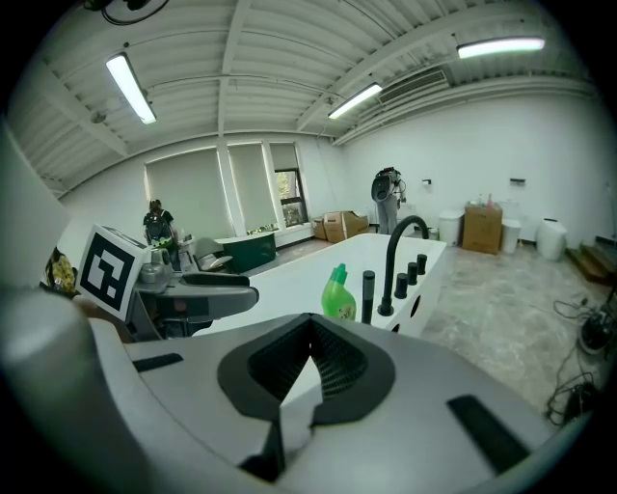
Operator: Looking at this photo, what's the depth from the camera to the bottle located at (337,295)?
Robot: Approximately 26 centimetres.
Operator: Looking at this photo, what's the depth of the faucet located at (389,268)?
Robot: Approximately 36 centimetres.
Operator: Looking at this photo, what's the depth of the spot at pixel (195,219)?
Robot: Approximately 242 centimetres.
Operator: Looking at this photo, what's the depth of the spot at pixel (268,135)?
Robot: Approximately 277 centimetres.
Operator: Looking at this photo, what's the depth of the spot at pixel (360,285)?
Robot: Approximately 124 centimetres.
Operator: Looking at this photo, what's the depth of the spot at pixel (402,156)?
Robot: Approximately 254 centimetres.
